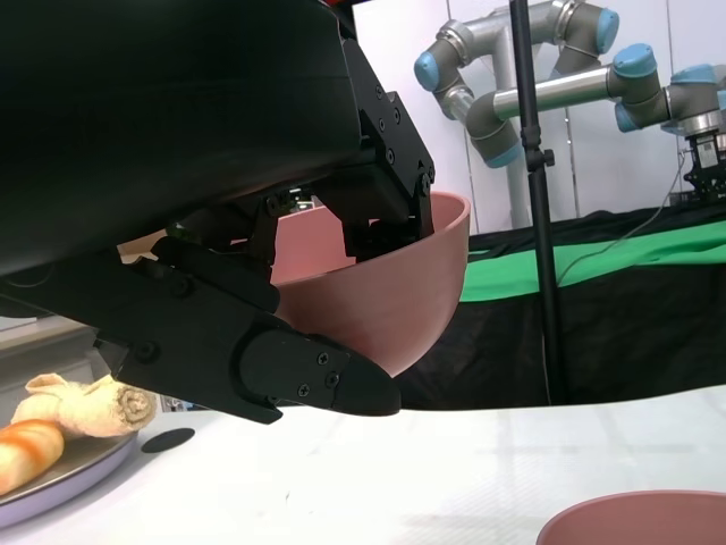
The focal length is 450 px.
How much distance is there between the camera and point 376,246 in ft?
0.476

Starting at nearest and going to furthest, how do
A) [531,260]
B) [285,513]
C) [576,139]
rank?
1. [285,513]
2. [531,260]
3. [576,139]

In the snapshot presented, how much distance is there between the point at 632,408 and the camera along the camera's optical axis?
0.419 meters

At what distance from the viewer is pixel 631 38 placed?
5.333ft

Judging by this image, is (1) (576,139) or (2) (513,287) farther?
(1) (576,139)

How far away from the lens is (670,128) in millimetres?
1019

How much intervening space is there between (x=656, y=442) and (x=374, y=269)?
357 mm

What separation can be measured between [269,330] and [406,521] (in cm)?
26.0

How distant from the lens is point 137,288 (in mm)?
81

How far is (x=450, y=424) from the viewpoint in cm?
43.7

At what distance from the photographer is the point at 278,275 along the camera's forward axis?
211 millimetres

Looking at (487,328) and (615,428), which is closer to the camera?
(615,428)

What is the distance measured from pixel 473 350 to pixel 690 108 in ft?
2.465

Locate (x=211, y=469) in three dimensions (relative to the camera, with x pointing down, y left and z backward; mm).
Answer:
(174, 139, -395)

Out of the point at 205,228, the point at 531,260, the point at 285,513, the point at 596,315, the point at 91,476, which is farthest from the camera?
the point at 531,260

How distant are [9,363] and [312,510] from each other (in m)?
1.130

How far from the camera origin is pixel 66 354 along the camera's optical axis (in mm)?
1182

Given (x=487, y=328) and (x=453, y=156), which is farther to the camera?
(x=453, y=156)

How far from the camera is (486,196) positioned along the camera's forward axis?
172.9cm

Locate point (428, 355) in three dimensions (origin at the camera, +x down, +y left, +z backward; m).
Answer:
(0.134, -0.095, -0.725)

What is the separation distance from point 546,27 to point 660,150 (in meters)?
0.654

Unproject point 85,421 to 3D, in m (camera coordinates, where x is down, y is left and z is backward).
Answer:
(0.128, 0.243, -0.382)

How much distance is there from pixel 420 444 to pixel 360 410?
1.030 ft
